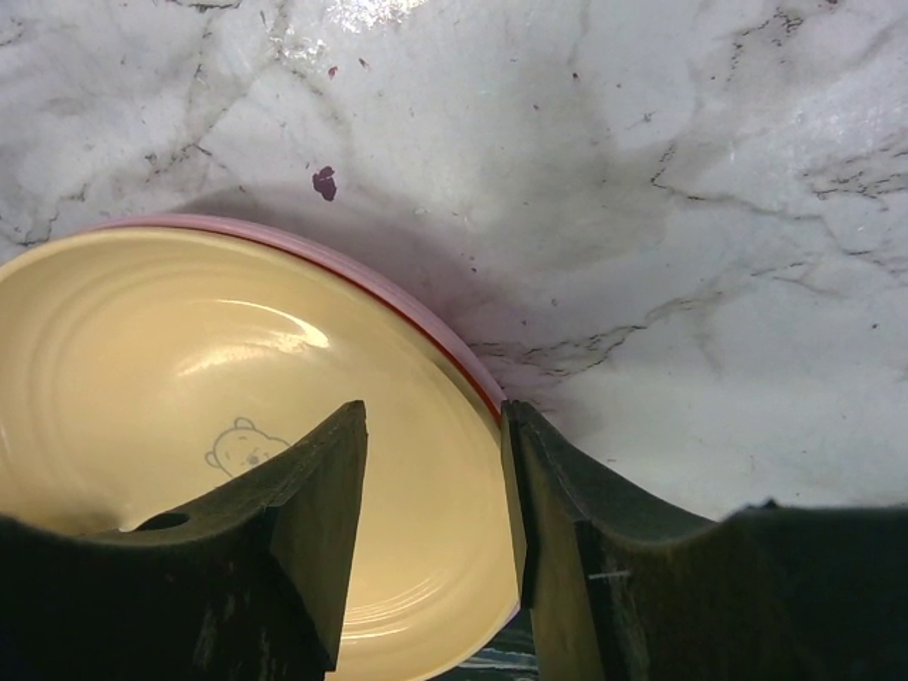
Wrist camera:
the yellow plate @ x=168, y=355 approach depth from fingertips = 39 mm
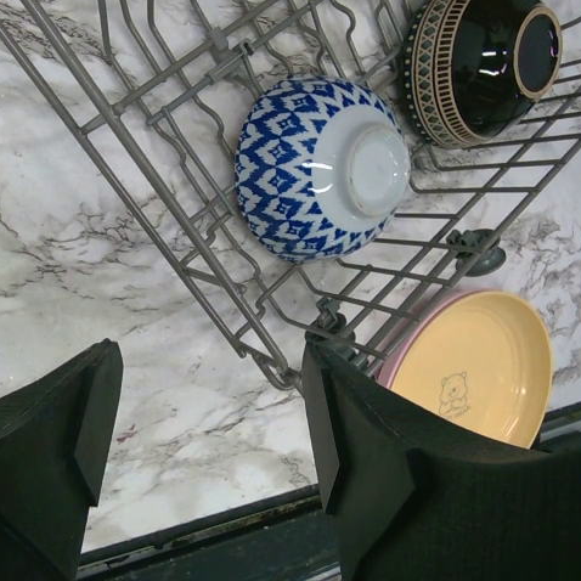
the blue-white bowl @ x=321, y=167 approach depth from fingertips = 130 mm
